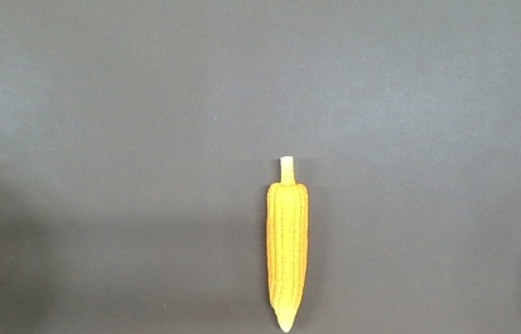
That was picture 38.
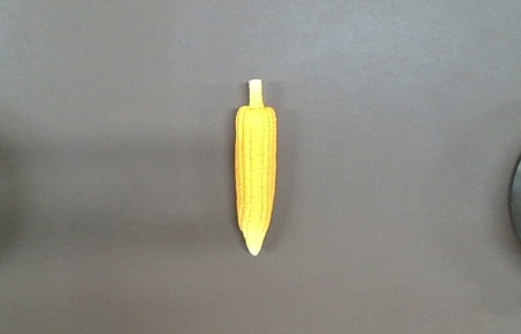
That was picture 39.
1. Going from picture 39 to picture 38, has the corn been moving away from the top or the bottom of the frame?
the top
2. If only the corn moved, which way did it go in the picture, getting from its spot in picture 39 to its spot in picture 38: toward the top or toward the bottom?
toward the bottom
